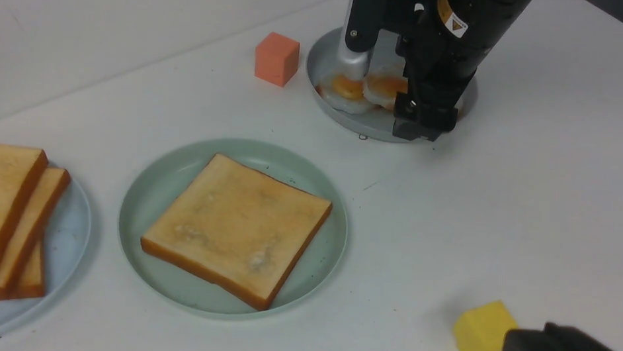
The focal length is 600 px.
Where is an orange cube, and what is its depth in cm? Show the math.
Location: (277, 57)
Edge pixels: (267, 80), (286, 36)
Span in pixels = √((286 - 267)² + (80 - 36)²) = 48 px
Physical span ≈ 4.9 cm
Distance = focal length · physical span / span in pixels = 600 · 4.9 / 48 = 61.2 cm
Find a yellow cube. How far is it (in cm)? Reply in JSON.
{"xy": [481, 333], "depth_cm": 43.3}
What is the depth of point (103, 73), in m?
0.604
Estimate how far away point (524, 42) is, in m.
0.742
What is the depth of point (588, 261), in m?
0.534
